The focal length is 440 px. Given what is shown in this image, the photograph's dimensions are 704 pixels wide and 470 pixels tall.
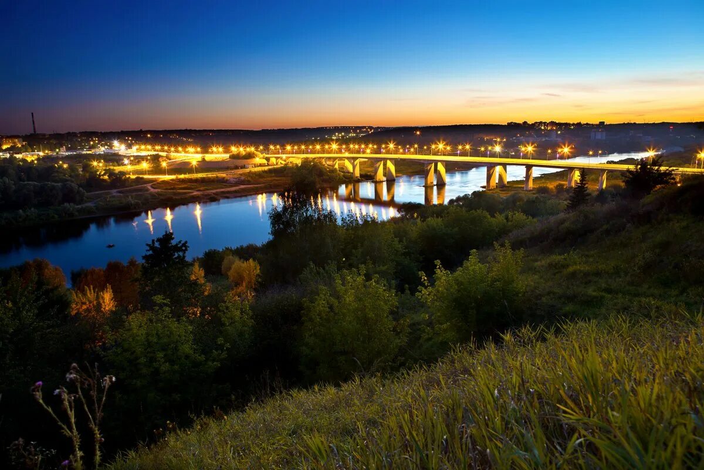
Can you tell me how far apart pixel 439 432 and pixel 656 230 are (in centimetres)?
1741

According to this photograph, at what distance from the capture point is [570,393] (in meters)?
2.12

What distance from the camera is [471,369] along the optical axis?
3146mm

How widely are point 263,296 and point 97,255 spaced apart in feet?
128

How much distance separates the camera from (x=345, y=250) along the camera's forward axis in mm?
27656

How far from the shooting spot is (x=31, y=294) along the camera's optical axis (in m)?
16.4

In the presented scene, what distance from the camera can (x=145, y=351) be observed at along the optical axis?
1258 centimetres

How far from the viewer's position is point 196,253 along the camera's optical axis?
168 feet

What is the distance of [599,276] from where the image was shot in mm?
13289

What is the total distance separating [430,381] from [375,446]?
1.99m

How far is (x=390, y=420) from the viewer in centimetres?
242

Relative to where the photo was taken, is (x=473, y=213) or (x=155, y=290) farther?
(x=473, y=213)

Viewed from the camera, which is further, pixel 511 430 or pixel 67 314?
pixel 67 314

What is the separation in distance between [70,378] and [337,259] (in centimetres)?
2272

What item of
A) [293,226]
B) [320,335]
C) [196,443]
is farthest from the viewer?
[293,226]

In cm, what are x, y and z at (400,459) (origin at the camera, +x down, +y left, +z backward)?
(101, -22, -199)

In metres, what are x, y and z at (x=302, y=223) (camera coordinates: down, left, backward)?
(-0.75, 3.15, -28.12)

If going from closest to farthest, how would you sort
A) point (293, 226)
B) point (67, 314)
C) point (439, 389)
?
point (439, 389), point (67, 314), point (293, 226)

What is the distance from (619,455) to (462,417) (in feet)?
3.29

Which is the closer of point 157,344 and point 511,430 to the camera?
point 511,430

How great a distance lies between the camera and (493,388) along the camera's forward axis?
2.45 meters

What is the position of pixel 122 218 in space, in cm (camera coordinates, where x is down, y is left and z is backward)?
(-252, 3518, -6794)

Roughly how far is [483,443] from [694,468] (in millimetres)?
750
